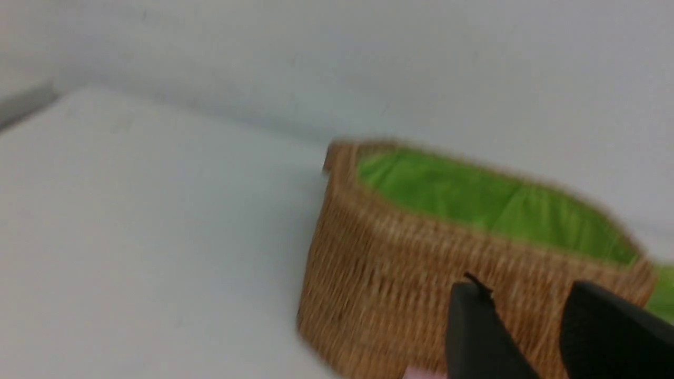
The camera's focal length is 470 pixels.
more distant: pixel x=497, y=351 or the basket at x=422, y=262	The basket at x=422, y=262.
measured depth of pixel x=306, y=69	71.0 cm.
pixel x=230, y=311 vs pixel x=626, y=64 nearer camera	Pixel x=230, y=311.
